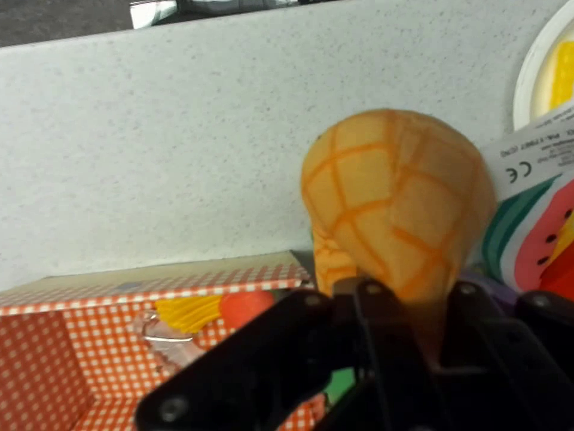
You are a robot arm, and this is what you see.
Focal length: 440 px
Quick sanity check: point (121, 339) more than 96 cm out from the camera? Yes or no?
Answer:
no
how far away is point (324, 126) from the camera in this shot
Answer:
~34.8 cm
camera to point (347, 168) distance pls
Answer:
~14.4 cm
distance from camera to point (438, 220)?
Answer:
~13.1 cm
